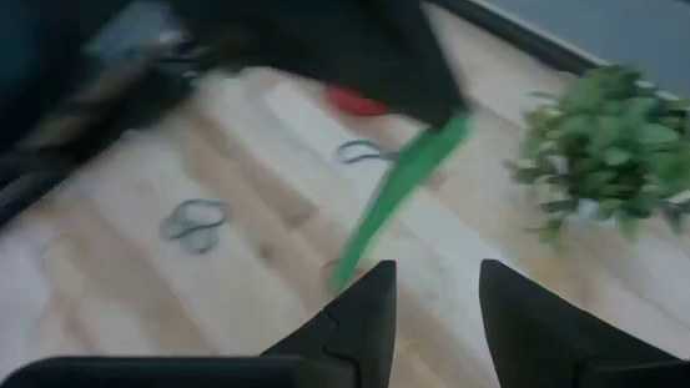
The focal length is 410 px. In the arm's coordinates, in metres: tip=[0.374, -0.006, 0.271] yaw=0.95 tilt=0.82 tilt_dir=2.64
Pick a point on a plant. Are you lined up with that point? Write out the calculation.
Plant: pixel (617, 147)
Spot straight below the gripper: (455, 363)
Offset right in the picture: about 0.119 m
Offset up in the picture: about 0.124 m
Picture right, in the arm's axes = (cos(yaw), sin(yaw)) = (cos(0.95), sin(0.95)) = (0.582, 0.813)
Picture up, in the arm's axes = (-sin(yaw), cos(yaw)) = (-0.813, 0.582)
Move = offset right * picture right + offset up * picture up = 0.119 * (0.582, 0.813) + 0.124 * (-0.813, 0.582) = (-0.032, 0.169) m
New position = tip + move = (0.374, -0.006) + (-0.032, 0.169) = (0.342, 0.163) m
Distance to move = sqrt((-0.032)^2 + 0.169^2) = 0.172 m
Lined up (within 0.02 m)? 0.172 >= 0.02, so no
